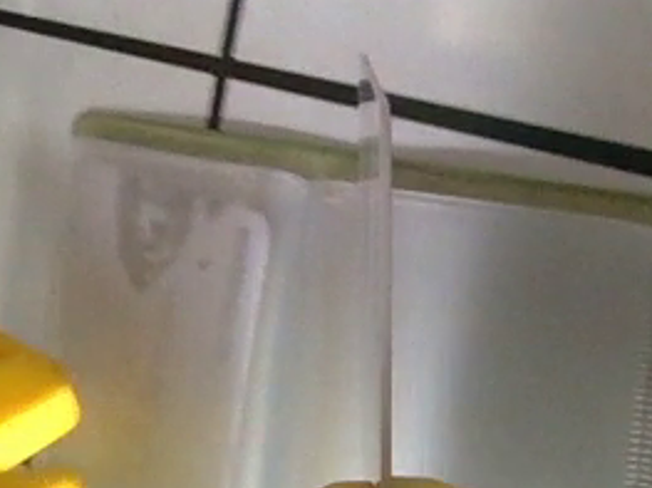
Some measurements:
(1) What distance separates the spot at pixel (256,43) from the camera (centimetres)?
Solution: Around 18.7 centimetres
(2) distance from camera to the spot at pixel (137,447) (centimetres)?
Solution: Around 20.3 centimetres
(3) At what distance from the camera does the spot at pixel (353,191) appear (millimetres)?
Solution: Around 166 millimetres
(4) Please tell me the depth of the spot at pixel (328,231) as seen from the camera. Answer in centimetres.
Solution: Around 16.8 centimetres
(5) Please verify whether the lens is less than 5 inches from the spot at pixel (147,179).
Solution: No
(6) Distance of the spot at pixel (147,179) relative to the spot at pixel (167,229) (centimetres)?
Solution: Around 1.4 centimetres
